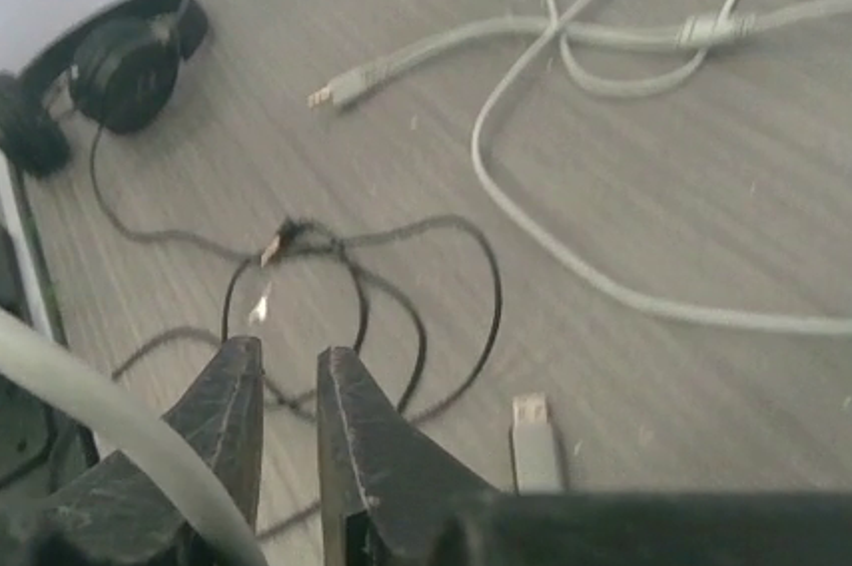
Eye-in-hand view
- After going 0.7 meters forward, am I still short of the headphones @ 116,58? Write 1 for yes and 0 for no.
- 0
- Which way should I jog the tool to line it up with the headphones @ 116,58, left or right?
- Left.
